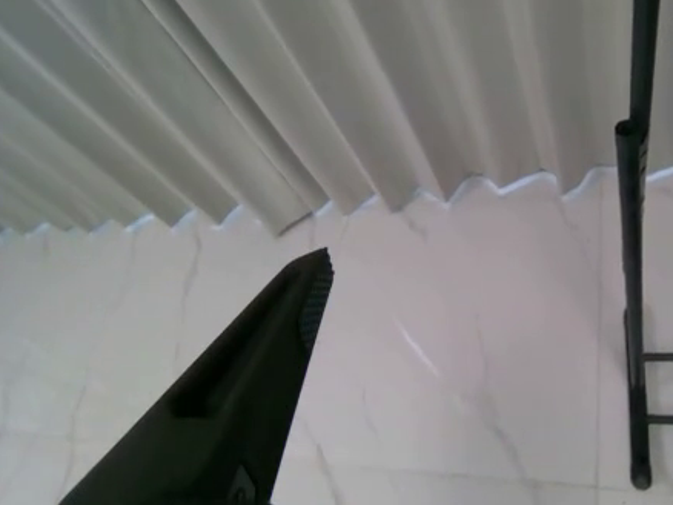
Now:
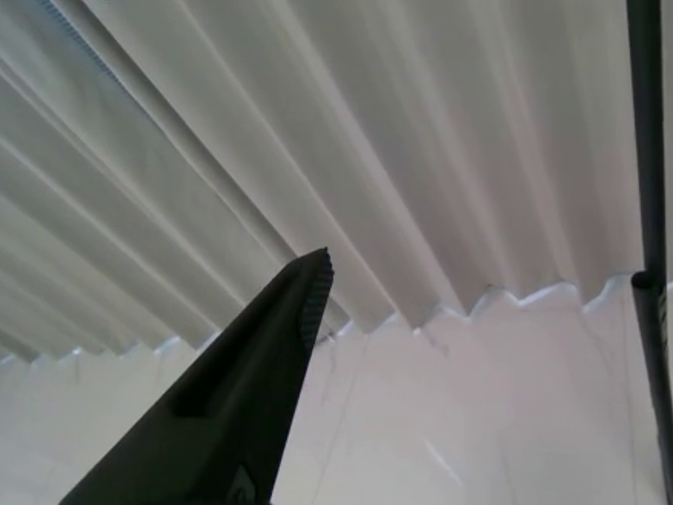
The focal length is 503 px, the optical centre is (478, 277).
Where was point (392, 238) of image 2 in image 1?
[374, 116]
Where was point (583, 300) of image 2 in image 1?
[562, 189]
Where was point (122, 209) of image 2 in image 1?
[82, 69]
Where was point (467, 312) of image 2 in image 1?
[447, 198]
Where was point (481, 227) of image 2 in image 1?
[466, 109]
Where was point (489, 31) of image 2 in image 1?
out of view
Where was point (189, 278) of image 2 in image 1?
[161, 152]
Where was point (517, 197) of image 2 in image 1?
[504, 77]
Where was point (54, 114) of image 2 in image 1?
out of view
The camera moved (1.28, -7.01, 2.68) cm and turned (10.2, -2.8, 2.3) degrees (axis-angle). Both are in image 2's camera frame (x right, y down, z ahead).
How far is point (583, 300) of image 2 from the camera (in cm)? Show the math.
Same point in image 1: (562, 189)
Lens distortion: small
Corrected for the turn = (562, 189) rotated by (-10.2, 2.8, -2.3) degrees = (584, 275)
Disparity in y = 275 - 300 = -25 px
Pixels from centre = 275 - 277 = -2 px
Depth = (focal length × move down - pixels from centre × move ahead) / disparity = (503 × (-7.01) - (-2) × 2.68) / (-25) = (-3526.03 - (-5.36)) / (-25) = -3520.67 / (-25) = 140.8 cm
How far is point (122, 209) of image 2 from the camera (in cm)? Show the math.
Same point in image 1: (82, 69)
Lens distortion: too large to triangulate
Depth ≈ 135.3 cm
